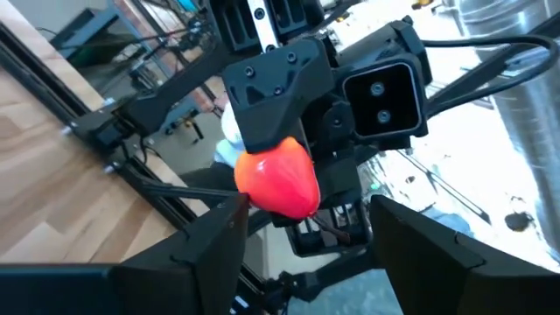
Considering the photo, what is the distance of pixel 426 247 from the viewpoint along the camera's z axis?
0.07 m

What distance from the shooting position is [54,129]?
1.746ft

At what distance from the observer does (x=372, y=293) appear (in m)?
2.06

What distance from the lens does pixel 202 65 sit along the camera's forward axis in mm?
542

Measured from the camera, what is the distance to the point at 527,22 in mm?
1811

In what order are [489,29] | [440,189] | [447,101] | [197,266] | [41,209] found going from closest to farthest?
[197,266]
[41,209]
[447,101]
[489,29]
[440,189]

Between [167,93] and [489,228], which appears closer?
[167,93]

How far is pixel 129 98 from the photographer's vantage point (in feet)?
1.89

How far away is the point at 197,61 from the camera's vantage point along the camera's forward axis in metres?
0.54

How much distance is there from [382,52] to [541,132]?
2734mm

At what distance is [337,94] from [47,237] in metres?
0.46

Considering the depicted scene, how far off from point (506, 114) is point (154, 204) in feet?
8.77

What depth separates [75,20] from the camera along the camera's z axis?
1670 millimetres

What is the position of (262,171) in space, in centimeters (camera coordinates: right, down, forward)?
(-0.7, 0.4, 10.6)

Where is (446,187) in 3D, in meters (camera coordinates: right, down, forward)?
(2.324, 0.391, 3.968)

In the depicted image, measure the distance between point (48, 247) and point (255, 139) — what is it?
17.96 inches

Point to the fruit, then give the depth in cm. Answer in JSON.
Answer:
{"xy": [278, 178], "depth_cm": 10.5}

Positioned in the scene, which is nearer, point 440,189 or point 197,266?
point 197,266
